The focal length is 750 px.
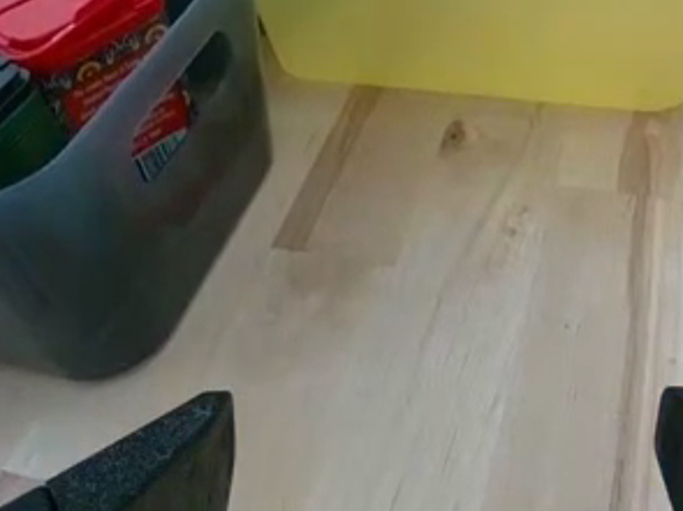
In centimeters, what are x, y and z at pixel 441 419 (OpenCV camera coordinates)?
(2.7, 4.5, 20.2)

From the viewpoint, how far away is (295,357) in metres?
0.223

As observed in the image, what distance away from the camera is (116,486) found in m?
0.075

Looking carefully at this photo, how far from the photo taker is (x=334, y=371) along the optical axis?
0.217 metres

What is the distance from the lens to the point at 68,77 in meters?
0.203

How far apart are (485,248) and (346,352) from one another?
5.8 centimetres

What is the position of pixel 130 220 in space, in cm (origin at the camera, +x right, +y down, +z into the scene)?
(-5.5, -0.9, 20.2)

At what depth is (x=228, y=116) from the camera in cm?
23.9

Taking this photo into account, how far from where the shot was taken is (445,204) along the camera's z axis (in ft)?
0.843

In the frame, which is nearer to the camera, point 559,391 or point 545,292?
point 559,391

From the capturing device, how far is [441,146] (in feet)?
0.908

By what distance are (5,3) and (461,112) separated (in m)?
0.158

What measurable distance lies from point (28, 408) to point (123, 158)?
0.086 meters

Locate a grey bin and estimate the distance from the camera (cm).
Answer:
(133, 213), 20.2 cm

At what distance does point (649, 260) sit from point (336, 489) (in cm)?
11.9

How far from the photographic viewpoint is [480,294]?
228 millimetres

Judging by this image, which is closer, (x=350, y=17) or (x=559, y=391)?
(x=559, y=391)

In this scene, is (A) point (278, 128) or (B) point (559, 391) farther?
(A) point (278, 128)
